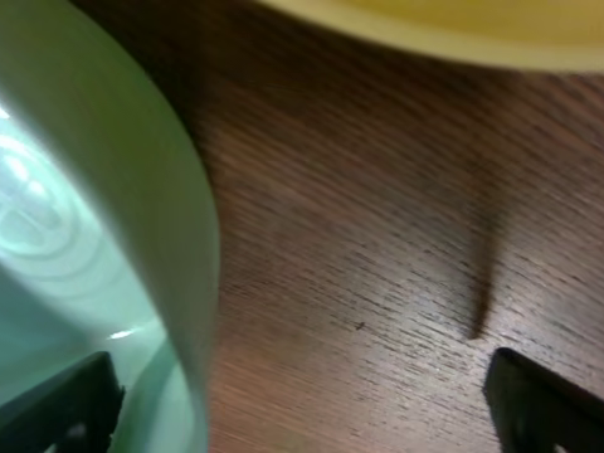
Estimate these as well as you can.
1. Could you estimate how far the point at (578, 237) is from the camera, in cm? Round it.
9 cm
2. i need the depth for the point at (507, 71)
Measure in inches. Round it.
3 in
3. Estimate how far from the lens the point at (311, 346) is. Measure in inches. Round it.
4 in
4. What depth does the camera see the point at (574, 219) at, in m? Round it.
0.08 m
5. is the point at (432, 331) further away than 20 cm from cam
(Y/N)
N
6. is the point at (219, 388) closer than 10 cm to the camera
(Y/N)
N
